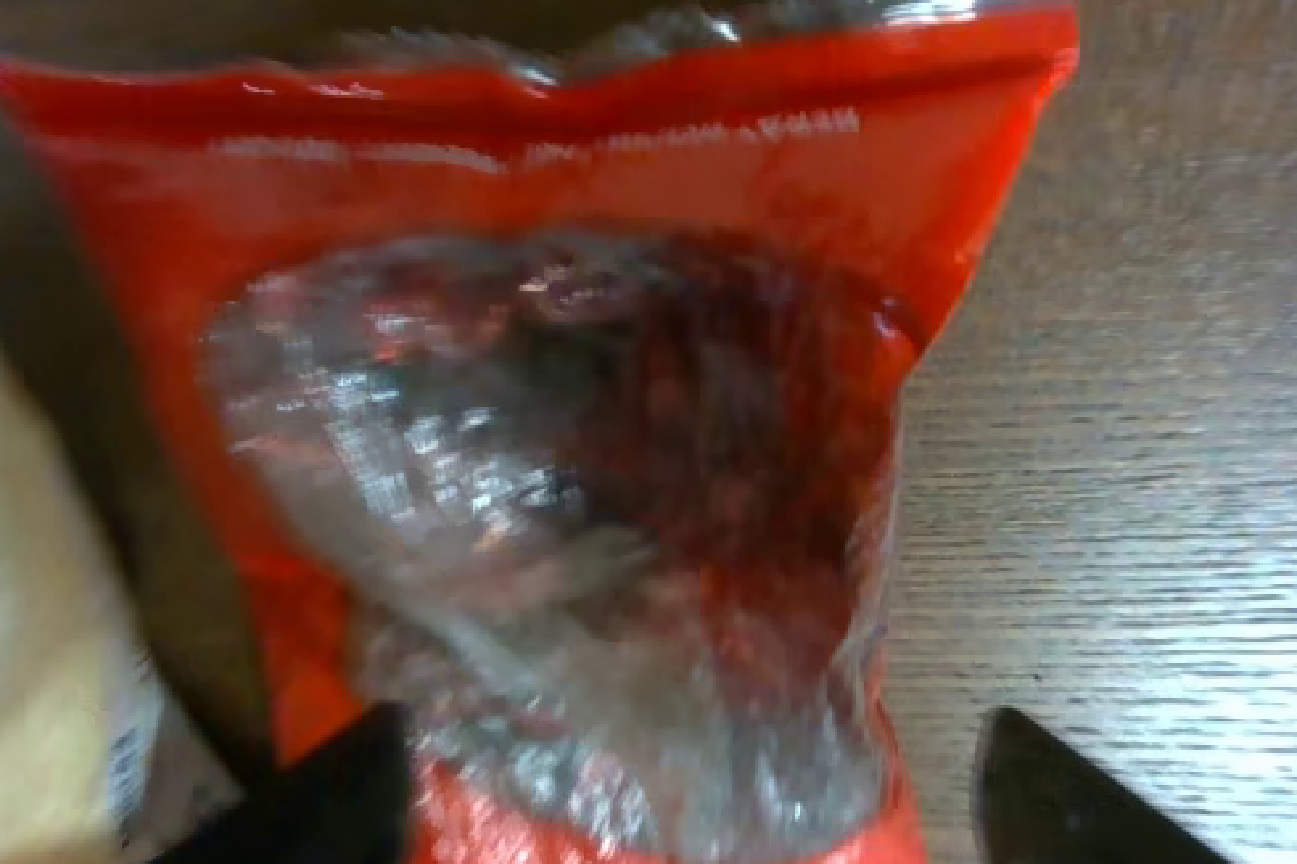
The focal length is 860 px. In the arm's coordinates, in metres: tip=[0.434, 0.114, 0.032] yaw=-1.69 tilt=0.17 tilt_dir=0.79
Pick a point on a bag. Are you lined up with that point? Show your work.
Bag: pixel (537, 294)
Where the gripper would land: (696, 724)
Gap right in the picture ≈ -0.018 m
Gap up in the picture ≈ 0.049 m
Picture right, in the arm's axes = (cos(yaw), sin(yaw)) = (cos(-1.69), sin(-1.69)) = (-0.119, -0.993)
Picture up, in the arm's axes = (-sin(yaw), cos(yaw)) = (0.993, -0.119)
Move = gap right × picture right + gap up × picture up = -0.018 × (-0.119, -0.993) + 0.049 × (0.993, -0.119) = (0.051, 0.012) m
New position = tip + move = (0.434, 0.114) + (0.051, 0.012) = (0.485, 0.126) m
Distance to move = √(0.051² + 0.012²) = 0.052 m
Lined up (within 0.02 m)? 0.052 ≥ 0.02, so no
